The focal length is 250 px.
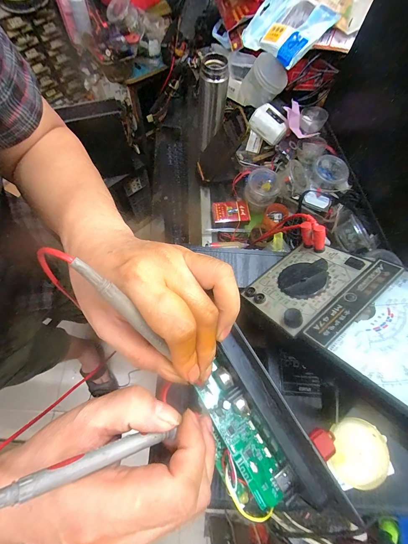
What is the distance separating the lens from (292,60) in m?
0.554

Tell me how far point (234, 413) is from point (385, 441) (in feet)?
0.534

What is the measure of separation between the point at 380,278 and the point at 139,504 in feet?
0.739

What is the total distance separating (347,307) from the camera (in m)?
0.202

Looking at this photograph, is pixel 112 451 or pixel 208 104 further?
pixel 208 104

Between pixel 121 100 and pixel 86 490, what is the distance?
3.607 feet

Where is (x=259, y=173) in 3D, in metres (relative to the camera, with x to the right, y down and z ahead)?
(0.133, -0.236, 0.609)

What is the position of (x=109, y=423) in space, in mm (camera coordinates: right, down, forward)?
(-57, 91, 153)

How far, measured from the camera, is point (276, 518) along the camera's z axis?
481 mm

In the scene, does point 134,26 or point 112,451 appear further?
point 134,26

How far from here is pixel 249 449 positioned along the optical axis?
193mm

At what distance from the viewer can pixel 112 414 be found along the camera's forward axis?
0.503ft

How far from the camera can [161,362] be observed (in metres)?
0.174

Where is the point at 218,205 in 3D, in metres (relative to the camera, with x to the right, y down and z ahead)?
(0.036, -0.163, 0.619)

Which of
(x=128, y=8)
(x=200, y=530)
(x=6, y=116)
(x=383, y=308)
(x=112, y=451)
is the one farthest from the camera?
(x=200, y=530)

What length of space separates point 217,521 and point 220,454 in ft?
4.119

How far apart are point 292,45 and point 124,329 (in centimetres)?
70.2

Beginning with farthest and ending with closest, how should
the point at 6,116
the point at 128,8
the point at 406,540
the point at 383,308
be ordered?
the point at 128,8 > the point at 406,540 > the point at 6,116 > the point at 383,308

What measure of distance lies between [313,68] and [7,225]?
2.295 ft

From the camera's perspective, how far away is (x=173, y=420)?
160 millimetres

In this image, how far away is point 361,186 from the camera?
1.828 ft

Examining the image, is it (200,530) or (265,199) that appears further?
(200,530)

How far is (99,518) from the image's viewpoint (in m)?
0.122
